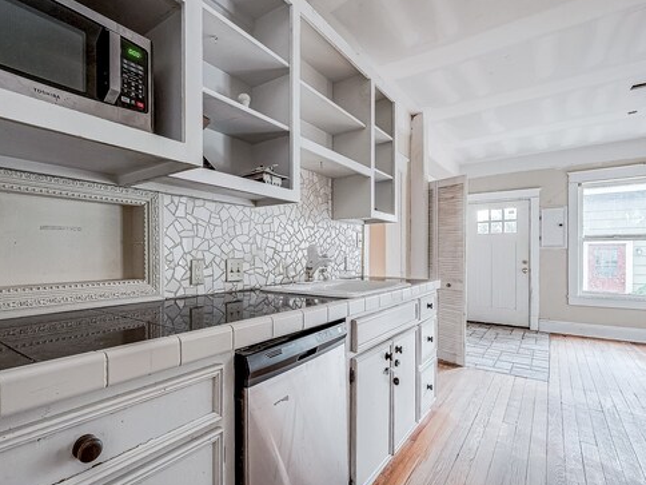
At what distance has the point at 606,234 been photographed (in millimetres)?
5033

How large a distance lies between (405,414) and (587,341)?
415cm

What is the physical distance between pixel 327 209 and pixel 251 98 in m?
0.93

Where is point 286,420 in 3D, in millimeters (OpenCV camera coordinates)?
(-120, 553, 1038)

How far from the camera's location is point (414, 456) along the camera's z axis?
1946mm

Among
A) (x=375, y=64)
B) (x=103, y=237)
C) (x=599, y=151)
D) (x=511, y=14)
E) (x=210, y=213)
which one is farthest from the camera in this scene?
(x=599, y=151)

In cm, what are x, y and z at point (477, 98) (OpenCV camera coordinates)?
(141, -134, 342)

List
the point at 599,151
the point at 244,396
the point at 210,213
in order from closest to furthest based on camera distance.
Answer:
the point at 244,396
the point at 210,213
the point at 599,151

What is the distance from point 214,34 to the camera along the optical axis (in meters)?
1.32

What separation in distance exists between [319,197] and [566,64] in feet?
7.27

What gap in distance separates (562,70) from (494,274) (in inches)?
133

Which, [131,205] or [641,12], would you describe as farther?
[641,12]

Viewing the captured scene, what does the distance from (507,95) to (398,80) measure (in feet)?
3.63

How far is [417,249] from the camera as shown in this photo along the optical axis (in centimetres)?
368

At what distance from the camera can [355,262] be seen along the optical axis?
2.73m

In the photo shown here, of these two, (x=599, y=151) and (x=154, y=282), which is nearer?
(x=154, y=282)

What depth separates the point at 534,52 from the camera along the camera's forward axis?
8.74 feet

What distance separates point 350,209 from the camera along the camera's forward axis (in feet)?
7.74

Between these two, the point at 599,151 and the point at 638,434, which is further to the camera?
the point at 599,151

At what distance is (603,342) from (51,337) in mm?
5925

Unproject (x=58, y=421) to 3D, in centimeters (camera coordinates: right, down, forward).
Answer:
(-46, 31, 54)

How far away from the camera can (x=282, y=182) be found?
1.55 metres

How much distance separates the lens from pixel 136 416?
2.19ft
